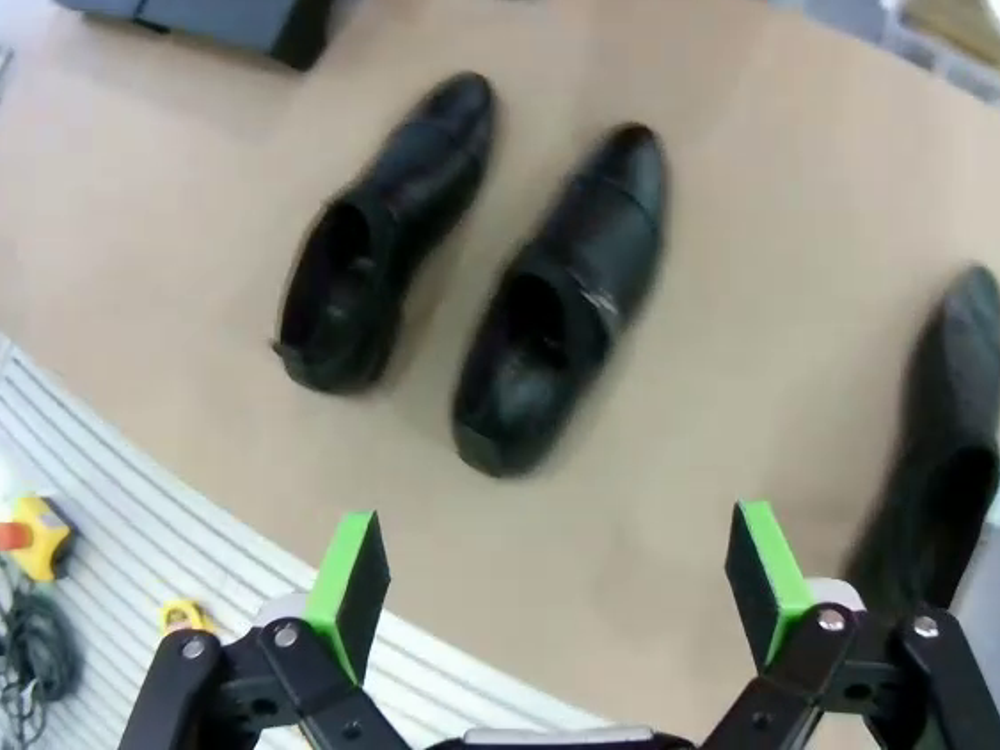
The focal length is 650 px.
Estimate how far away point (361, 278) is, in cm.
42.4
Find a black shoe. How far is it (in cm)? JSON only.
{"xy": [572, 288], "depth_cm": 37.9}
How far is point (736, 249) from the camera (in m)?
0.47
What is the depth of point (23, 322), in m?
0.53
